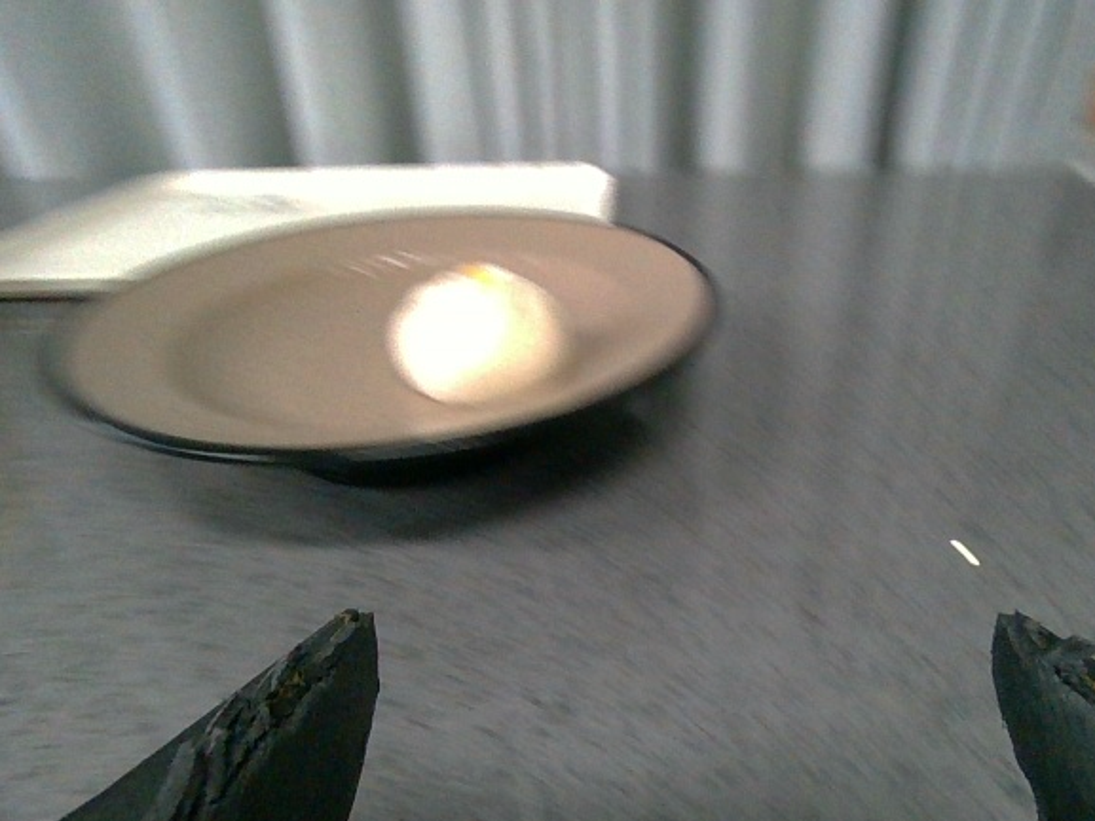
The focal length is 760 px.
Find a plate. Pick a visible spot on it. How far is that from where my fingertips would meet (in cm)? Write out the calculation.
Where the fingertips would meet: pixel (667, 634), depth ≈ 10.0 cm
Plate: pixel (247, 351), depth ≈ 28.4 cm
Forward = object depth - fingertip depth = 28.4 - 10.0 = 18.4 cm
Right of the fingertips ≈ -14.4 cm
Down from the fingertips ≈ -6.5 cm
Distance = √(forward² + right² + down²) = √(18.4² + (-14.4)² + (-6.5)²) = 24.3 cm
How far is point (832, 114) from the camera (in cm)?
66.4
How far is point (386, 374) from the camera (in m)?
0.289
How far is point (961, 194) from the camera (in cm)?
61.4
